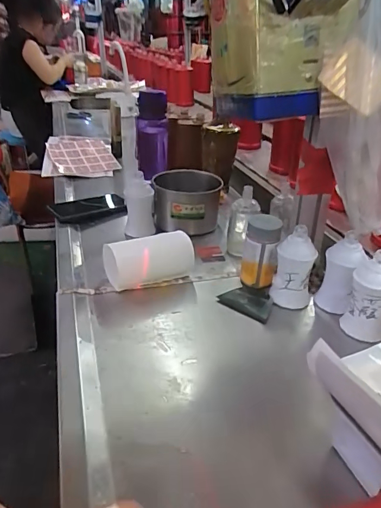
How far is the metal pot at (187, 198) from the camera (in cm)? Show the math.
Edge pixels: (152, 186), (223, 186)
Real span ≈ 14.5 cm
Span in the image = 223 − 152 = 71 px
Focal length ≈ 410 px
Depth = focal length × real span / span in the image = 410 × 14.5 / 71 = 83.7 cm
